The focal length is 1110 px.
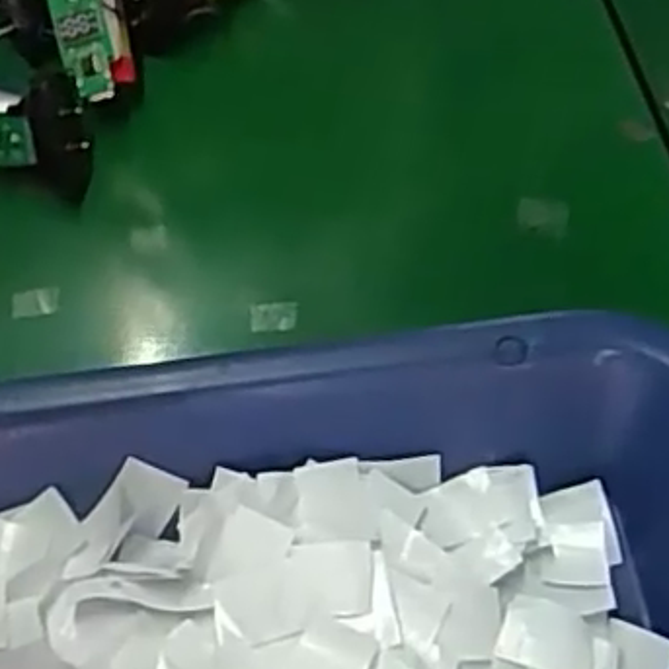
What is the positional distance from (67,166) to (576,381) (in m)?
0.155

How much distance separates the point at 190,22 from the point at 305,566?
18.1cm

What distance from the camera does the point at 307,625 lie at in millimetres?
238

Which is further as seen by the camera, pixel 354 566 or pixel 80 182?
pixel 80 182

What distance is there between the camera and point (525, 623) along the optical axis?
24.1 centimetres

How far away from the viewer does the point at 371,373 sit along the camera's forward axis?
25.1 cm

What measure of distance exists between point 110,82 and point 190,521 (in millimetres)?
138

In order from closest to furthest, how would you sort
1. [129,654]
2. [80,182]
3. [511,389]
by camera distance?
[129,654], [511,389], [80,182]

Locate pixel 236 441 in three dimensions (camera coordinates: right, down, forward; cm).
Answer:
(-2.2, 2.4, 25.2)

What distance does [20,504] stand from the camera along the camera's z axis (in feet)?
0.831

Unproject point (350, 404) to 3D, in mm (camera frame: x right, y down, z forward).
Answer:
(4, 16, 252)

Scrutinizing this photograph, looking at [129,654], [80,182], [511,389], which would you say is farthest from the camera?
[80,182]

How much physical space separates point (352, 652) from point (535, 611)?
0.041m

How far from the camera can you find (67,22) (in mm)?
320

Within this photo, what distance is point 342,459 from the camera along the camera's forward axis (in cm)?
25.5

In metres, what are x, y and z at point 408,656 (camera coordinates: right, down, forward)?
(0.015, 0.066, 0.233)

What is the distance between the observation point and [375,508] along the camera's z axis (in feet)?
0.824

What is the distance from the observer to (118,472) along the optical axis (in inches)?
9.94

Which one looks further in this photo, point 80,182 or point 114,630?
point 80,182

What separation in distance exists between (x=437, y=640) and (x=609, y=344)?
2.98 inches

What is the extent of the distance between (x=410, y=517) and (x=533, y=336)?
0.050 meters

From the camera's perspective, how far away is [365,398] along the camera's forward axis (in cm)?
25.2
